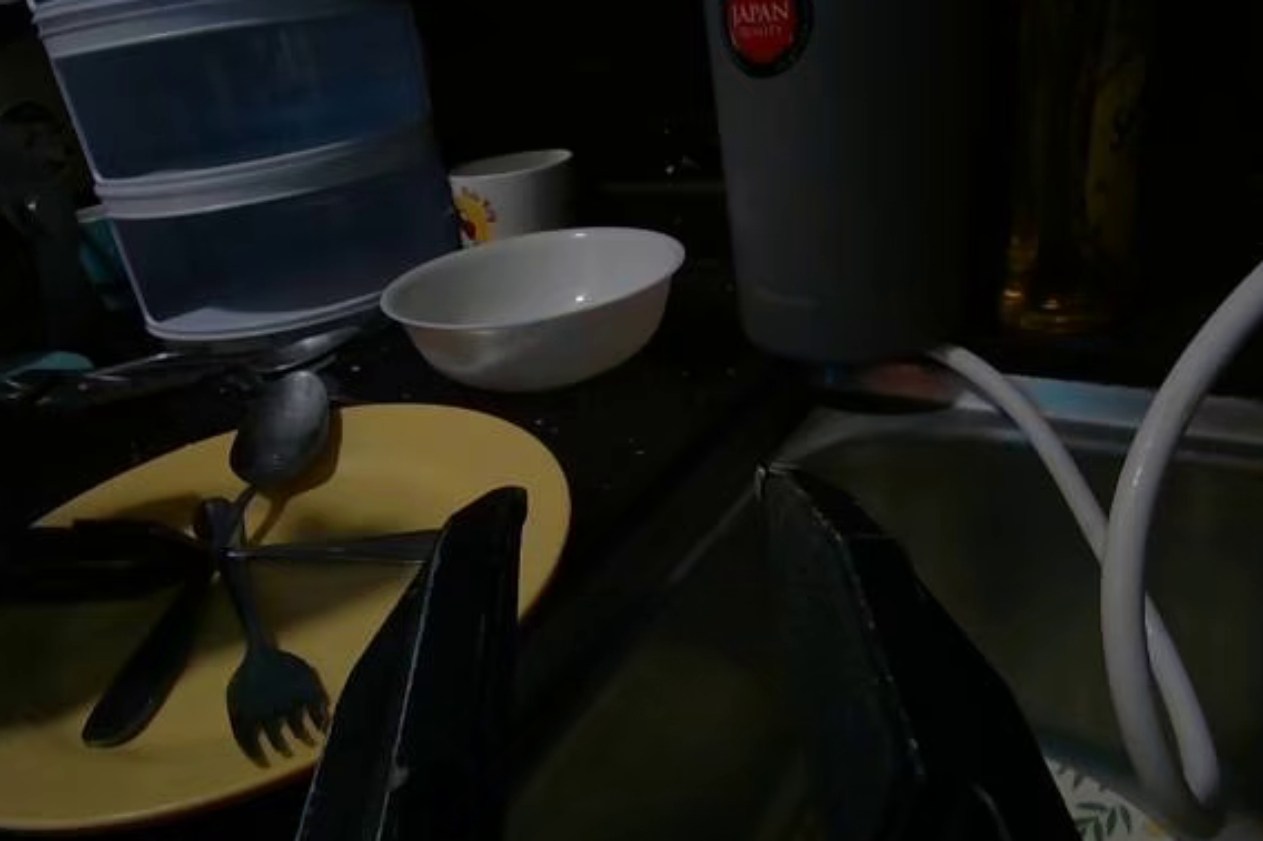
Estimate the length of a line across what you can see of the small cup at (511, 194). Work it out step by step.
Actual size ≈ 7.7 cm
Edge pixels: (457, 205), (572, 183)
Size in pixels = √((572 - 457)² + (205 - 183)²) = 117 px
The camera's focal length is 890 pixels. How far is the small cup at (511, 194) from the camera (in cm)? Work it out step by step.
Depth = focal length · actual size / size in pixels = 890 · 7.7 / 117 = 58.6 cm
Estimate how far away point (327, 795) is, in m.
0.068
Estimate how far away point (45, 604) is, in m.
0.292
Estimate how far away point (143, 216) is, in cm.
54.8
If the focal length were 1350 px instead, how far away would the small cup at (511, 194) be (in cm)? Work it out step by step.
Depth = focal length · actual size / size in pixels = 1350 · 7.7 / 117 = 88.8 cm
